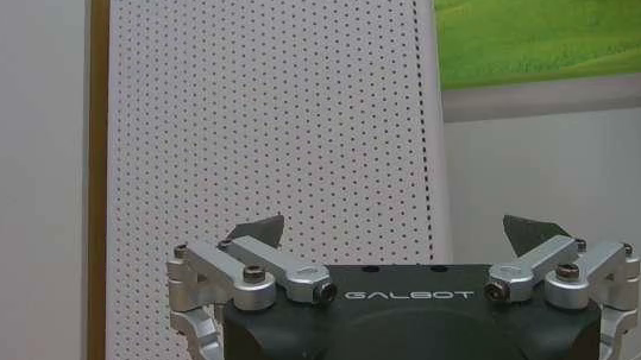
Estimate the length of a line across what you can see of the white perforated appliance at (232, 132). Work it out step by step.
Actual size ≈ 54.3 cm
Opposite edges: (110, 139), (441, 122)
Size in the image = √((441 − 110)² + (139 − 122)²) = 331 px
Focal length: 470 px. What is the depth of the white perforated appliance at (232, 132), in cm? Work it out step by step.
Distance = focal length × actual size ÷ size in the image = 470 × 54.3 ÷ 331 = 77.1 cm
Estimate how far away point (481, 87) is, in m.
1.189
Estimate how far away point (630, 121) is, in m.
1.122
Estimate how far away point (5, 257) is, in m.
0.798
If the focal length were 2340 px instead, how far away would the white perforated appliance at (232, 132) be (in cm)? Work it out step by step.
Distance = focal length × actual size ÷ size in the image = 2340 × 54.3 ÷ 331 = 383.9 cm
